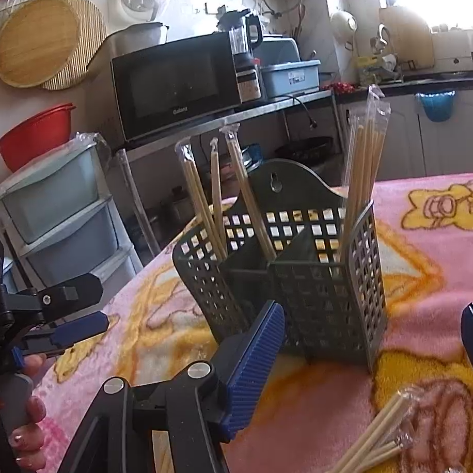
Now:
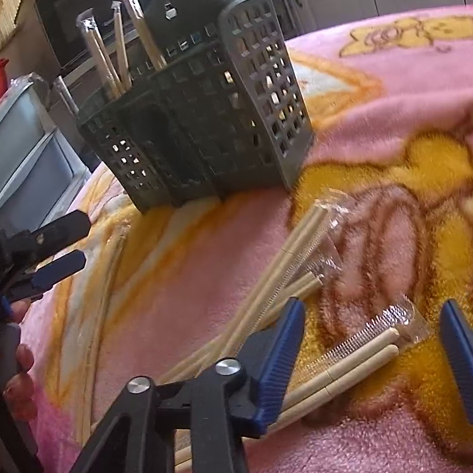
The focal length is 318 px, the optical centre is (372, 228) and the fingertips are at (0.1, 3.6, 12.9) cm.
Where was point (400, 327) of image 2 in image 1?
out of view
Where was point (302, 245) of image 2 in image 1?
[388, 424]
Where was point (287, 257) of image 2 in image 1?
[376, 432]
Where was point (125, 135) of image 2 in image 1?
[224, 288]
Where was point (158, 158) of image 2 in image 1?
[252, 315]
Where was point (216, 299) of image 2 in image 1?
[310, 449]
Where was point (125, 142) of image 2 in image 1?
[222, 292]
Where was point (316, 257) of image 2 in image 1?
[396, 431]
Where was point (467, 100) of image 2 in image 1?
out of view
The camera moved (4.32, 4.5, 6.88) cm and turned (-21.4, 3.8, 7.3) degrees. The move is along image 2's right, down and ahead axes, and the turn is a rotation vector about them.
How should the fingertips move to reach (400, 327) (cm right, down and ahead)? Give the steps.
In image 1: out of view, so can't triangulate
Depth by eye ≈ 12.4 cm
Right of the camera = (x - centre x) · depth / focal length = (400 - 372) · 12.4 / 318 = 1.1 cm
Down from the camera = (y - centre y) · depth / focal length = (327 - 228) · 12.4 / 318 = 3.9 cm
Offset = (right, down, depth) - fingertips = (1.1, 3.9, 12.4) - (0.1, 3.6, 12.9) = (1.0, 0.3, -0.5) cm
Is that point where the fingertips would close? yes
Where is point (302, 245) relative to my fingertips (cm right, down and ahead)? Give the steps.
In image 1: (388, 424)
Lens distortion: too large to triangulate
Depth by eye ≈ 15.3 cm
Right of the camera = (x - centre x) · depth / focal length = (302 - 372) · 15.3 / 318 = -3.4 cm
Down from the camera = (y - centre y) · depth / focal length = (245 - 228) · 15.3 / 318 = 0.8 cm
Offset = (right, down, depth) - fingertips = (-3.4, 0.8, 15.3) - (0.1, 3.6, 12.9) = (-3.5, -2.8, 2.4) cm
Is that point where the fingertips would close? no
